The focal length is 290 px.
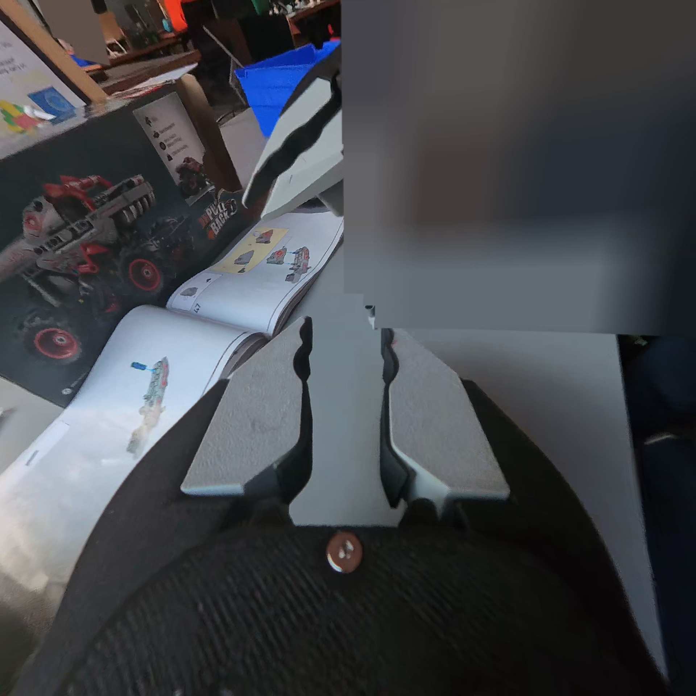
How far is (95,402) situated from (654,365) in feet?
1.344

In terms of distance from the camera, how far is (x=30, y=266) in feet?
0.638

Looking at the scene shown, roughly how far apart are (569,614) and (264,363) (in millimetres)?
91

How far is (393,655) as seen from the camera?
0.040 meters

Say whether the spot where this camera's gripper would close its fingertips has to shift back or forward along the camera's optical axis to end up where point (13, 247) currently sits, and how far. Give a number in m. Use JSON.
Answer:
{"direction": "forward", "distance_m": 0.034}

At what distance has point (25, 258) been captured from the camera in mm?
192

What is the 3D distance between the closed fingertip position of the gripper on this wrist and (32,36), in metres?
0.482

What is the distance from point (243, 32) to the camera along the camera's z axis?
2.453m

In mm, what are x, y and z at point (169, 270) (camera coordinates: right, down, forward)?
(-176, -76, 288)

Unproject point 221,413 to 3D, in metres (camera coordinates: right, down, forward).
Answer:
(-0.035, 0.018, 0.081)

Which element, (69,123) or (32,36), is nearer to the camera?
(69,123)

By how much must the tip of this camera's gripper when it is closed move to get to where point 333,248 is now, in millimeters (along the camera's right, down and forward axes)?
(-15, -90, 157)

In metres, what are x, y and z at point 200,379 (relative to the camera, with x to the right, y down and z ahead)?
(-0.102, 0.022, 0.202)

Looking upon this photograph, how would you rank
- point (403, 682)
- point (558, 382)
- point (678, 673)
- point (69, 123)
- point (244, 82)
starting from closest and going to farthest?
1. point (403, 682)
2. point (678, 673)
3. point (558, 382)
4. point (69, 123)
5. point (244, 82)

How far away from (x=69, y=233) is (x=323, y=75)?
0.700ft

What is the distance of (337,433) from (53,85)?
474 mm

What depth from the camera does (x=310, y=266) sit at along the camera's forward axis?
29.6 cm

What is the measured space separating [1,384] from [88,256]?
0.157m

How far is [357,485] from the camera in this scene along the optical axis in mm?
164

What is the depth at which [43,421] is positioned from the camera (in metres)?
0.228

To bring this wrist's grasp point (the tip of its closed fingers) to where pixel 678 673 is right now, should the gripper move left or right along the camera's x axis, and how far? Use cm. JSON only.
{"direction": "right", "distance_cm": 12.8}

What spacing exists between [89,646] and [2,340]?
24.3 cm

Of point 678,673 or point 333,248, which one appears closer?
point 678,673

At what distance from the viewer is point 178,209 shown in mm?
284

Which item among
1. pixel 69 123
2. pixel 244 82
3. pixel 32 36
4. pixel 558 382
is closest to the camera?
pixel 558 382

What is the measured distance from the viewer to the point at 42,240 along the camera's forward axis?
19.8 cm
